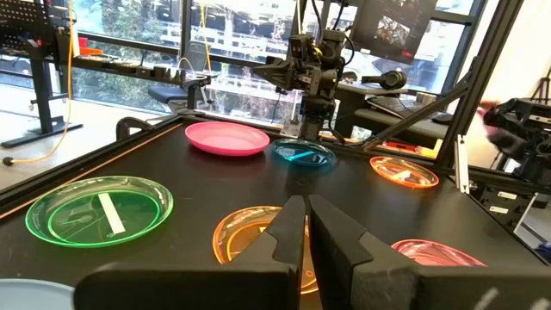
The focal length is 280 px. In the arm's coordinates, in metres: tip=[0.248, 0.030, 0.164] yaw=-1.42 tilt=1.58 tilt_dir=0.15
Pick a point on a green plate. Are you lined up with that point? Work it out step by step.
Green plate: pixel (104, 210)
Spot straight below the gripper: below the image
Error right in the image ~ -0.209 m
Error up in the image ~ 0.220 m
Image right, in the arm's axes = (cos(yaw), sin(yaw)) = (cos(-1.42), sin(-1.42)) = (0.150, -0.989)
Image up, in the arm's axes = (-sin(yaw), cos(yaw)) = (0.989, 0.150)
Move = error right * image right + error up * image up = -0.209 * (0.150, -0.989) + 0.220 * (0.989, 0.150) = (0.186, 0.240) m
Target = tip + move = (0.248, 0.030) + (0.186, 0.240) = (0.434, 0.270) m
Length of the move = sqrt(0.186**2 + 0.240**2) = 0.304 m
Lined up (within 0.02 m)? 0.304 >= 0.02, so no
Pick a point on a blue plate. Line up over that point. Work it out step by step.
Blue plate: pixel (26, 294)
Spot straight below the gripper: below the image
Error right in the image ~ -0.190 m
Error up in the image ~ 0.079 m
Image right, in the arm's axes = (cos(yaw), sin(yaw)) = (cos(-1.42), sin(-1.42)) = (0.150, -0.989)
Image up, in the arm's axes = (-sin(yaw), cos(yaw)) = (0.989, 0.150)
Move = error right * image right + error up * image up = -0.190 * (0.150, -0.989) + 0.079 * (0.989, 0.150) = (0.050, 0.200) m
Target = tip + move = (0.248, 0.030) + (0.050, 0.200) = (0.298, 0.230) m
Length of the move = sqrt(0.050**2 + 0.200**2) = 0.206 m
Already lined up (within 0.02 m)? 0.206 >= 0.02, so no
